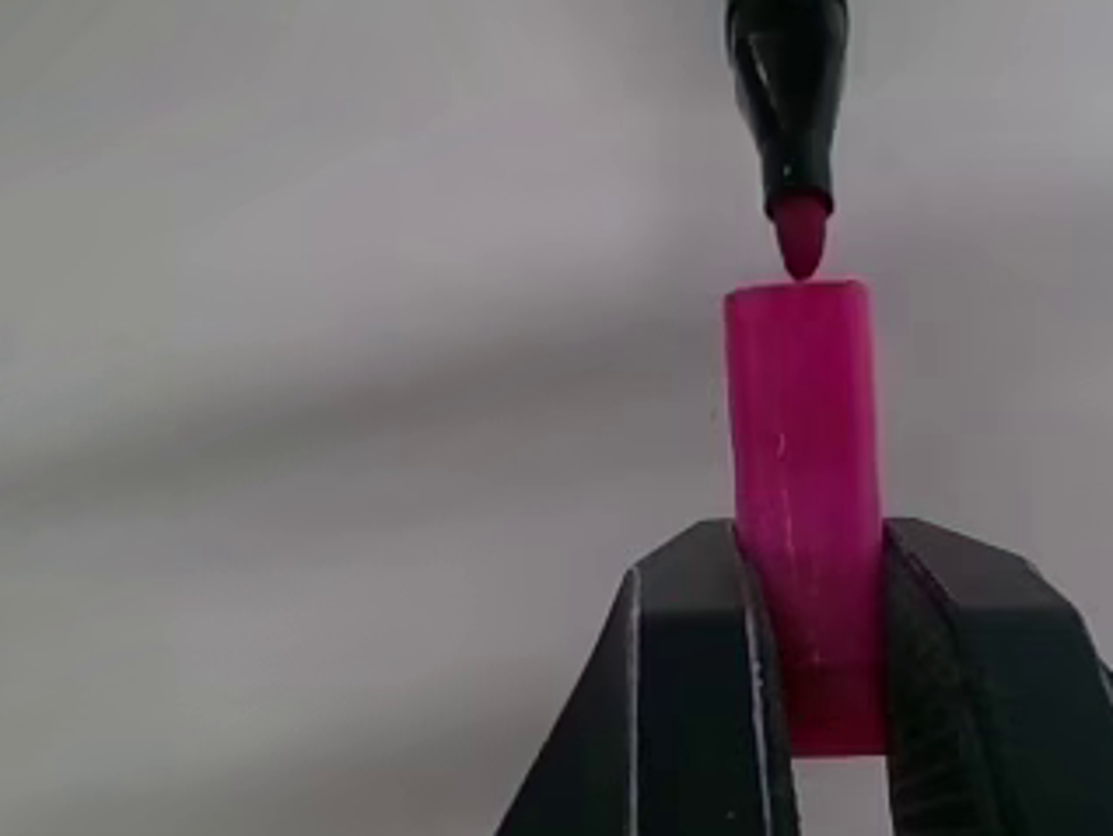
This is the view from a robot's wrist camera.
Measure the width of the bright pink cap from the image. 1.0 cm
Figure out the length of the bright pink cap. 3.3 cm
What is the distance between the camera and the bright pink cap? 9.5 cm
